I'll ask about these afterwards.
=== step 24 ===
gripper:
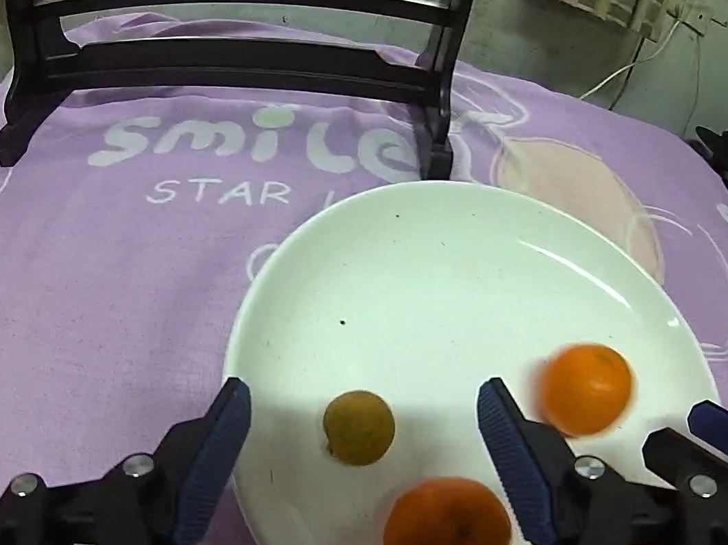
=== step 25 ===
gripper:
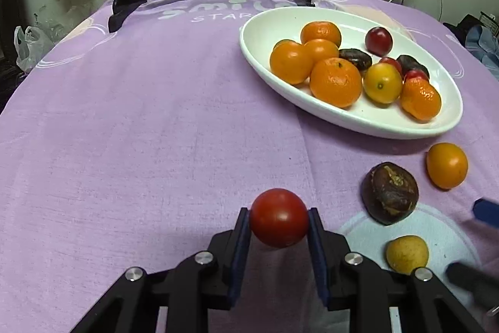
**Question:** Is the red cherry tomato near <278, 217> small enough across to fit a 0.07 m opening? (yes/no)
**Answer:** Yes

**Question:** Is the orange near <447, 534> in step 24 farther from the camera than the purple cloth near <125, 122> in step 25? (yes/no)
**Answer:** No

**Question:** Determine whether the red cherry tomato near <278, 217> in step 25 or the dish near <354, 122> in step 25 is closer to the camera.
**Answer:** The red cherry tomato

